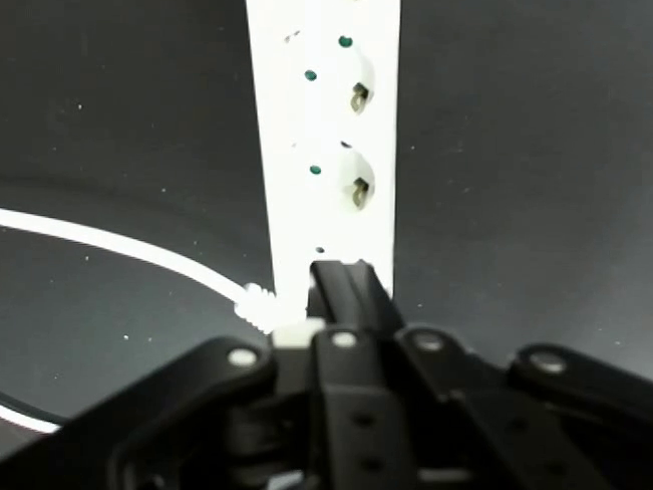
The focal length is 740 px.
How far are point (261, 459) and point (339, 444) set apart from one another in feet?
0.11

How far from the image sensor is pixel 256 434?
0.402 ft

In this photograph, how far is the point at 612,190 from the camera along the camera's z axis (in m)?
0.32

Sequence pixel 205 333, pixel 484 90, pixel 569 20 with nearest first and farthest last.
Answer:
pixel 569 20 < pixel 484 90 < pixel 205 333

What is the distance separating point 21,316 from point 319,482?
38.7cm

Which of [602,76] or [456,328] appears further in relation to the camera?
[456,328]

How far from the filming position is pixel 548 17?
0.918ft

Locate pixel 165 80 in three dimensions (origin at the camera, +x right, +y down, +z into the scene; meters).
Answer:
(-0.071, -0.073, 0.318)

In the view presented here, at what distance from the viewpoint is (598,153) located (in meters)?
0.31

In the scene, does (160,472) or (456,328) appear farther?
(456,328)

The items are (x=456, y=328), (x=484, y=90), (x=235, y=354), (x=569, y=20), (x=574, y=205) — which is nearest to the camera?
(x=235, y=354)

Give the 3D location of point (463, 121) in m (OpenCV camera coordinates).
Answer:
(0.055, -0.050, 0.311)

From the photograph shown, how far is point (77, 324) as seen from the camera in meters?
0.43

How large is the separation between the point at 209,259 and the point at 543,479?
0.981 feet

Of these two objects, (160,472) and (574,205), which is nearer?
(160,472)

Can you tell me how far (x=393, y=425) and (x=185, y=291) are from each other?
308mm

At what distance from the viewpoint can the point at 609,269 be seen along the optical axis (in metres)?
0.34

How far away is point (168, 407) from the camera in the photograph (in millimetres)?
105

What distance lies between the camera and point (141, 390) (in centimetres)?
10.9

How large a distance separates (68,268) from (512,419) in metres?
0.34

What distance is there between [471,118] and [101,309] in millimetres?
235

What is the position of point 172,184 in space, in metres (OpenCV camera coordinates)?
(-0.075, -0.030, 0.353)

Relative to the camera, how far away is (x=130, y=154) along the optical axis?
346 millimetres
